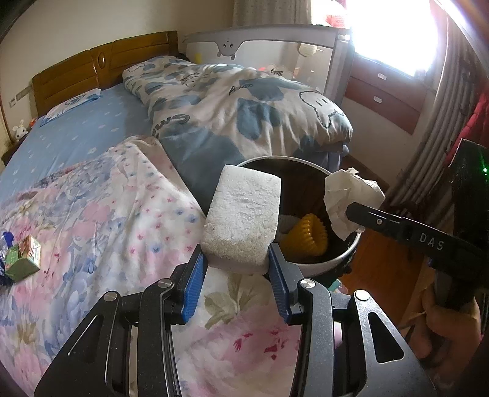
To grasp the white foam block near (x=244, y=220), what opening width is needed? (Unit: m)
0.046 m

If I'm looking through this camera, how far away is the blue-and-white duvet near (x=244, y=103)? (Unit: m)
0.430 m

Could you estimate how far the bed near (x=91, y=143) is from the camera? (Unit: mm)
561 mm

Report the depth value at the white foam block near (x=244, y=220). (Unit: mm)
122 mm

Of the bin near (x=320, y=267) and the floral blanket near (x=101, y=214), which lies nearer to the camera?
The bin

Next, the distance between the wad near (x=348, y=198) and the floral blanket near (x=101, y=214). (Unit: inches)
12.4 in

